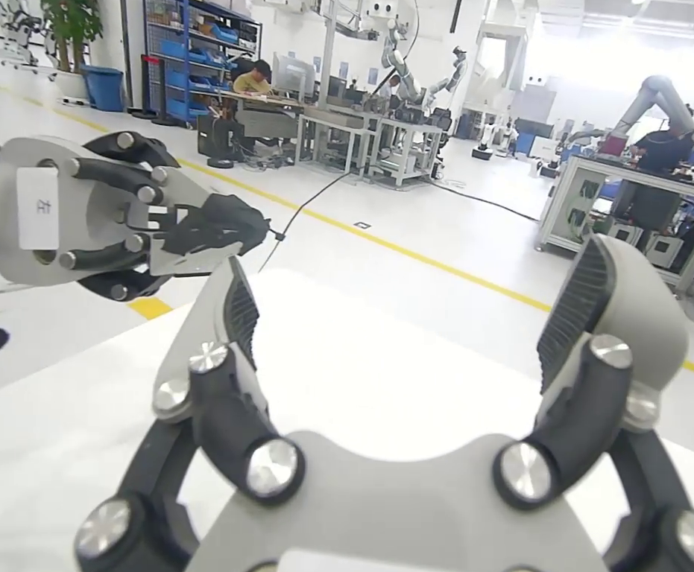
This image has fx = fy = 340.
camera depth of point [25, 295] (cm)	162
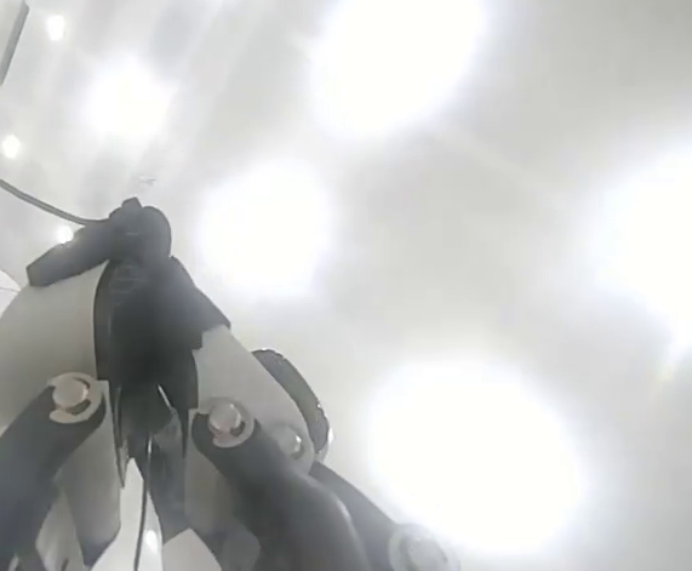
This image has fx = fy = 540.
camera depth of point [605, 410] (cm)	431
